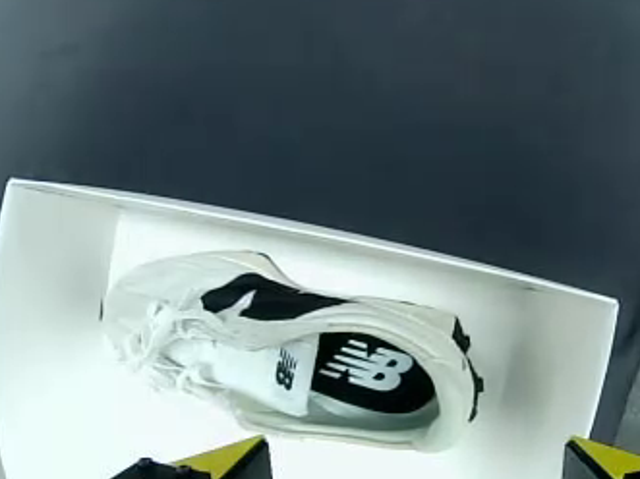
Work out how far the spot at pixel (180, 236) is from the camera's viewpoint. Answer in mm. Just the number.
346

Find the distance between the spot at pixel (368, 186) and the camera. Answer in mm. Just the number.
313

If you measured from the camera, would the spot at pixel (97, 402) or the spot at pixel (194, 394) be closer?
spot at pixel (194, 394)

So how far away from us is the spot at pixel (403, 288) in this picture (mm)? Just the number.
299

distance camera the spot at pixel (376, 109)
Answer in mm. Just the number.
317

